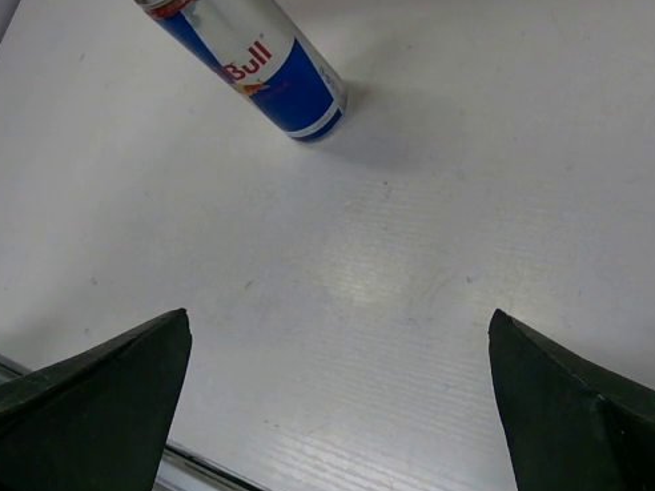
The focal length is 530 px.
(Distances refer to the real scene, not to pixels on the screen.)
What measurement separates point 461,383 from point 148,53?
425 mm

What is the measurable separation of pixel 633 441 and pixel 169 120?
1.439 feet

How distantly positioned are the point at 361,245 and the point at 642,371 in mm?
157

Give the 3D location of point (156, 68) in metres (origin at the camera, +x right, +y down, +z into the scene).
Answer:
(-0.155, -0.161, 0.488)

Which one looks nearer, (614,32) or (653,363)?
(653,363)

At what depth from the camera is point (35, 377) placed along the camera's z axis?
98 millimetres

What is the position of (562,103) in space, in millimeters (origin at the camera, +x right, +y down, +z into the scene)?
(123, -74, 268)

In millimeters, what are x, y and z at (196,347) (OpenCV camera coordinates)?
(-86, 68, 348)

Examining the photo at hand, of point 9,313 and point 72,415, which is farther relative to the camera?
point 9,313

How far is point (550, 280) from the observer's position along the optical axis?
0.242 metres

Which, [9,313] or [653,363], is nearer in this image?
[653,363]

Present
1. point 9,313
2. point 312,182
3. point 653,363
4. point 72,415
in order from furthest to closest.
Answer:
point 9,313 > point 312,182 > point 653,363 > point 72,415

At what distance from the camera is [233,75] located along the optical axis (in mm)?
294

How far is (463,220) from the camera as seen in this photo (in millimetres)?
276

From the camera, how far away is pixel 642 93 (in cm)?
24.7

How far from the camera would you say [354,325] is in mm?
290

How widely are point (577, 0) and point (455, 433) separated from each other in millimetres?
240

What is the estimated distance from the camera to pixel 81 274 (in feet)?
1.454

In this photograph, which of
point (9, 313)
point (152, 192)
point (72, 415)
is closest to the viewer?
point (72, 415)

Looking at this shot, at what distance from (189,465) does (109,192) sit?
0.827 feet

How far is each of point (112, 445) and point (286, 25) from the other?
9.66 inches

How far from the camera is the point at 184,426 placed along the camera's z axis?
1.088ft

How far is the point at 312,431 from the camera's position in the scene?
0.926 ft
